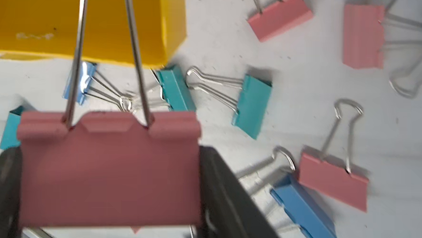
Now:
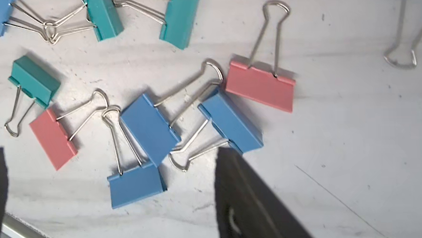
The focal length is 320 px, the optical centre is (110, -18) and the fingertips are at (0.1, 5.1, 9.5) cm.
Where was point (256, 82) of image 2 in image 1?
[328, 176]
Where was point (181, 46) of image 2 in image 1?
[253, 135]
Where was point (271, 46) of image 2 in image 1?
[343, 142]
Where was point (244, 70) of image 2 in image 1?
[316, 163]
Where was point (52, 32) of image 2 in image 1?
[128, 105]
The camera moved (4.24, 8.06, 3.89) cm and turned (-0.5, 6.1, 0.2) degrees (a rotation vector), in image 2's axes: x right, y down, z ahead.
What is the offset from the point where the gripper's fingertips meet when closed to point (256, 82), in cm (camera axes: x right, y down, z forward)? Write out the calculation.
Match in image 1: (328, 176)
Lens distortion: small, but non-square pixels can throw off triangulation
Estimated depth ≈ 26.4 cm
Right of the camera ≈ 12.1 cm
Down from the camera ≈ 7.7 cm
Offset = (right, down, depth) - fingertips = (12.1, 7.7, 26.4) - (0.1, 5.1, 9.5) = (12.0, 2.6, 16.9) cm
Between the fingers? no
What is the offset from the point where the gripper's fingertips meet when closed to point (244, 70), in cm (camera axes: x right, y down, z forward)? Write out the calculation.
Match in image 1: (316, 163)
Lens distortion: small, but non-square pixels can throw off triangulation
Estimated depth ≈ 26.9 cm
Right of the camera ≈ 11.3 cm
Down from the camera ≈ 6.9 cm
Offset = (right, down, depth) - fingertips = (11.3, 6.9, 26.9) - (0.1, 5.1, 9.5) = (11.2, 1.8, 17.4) cm
Between the fingers? no
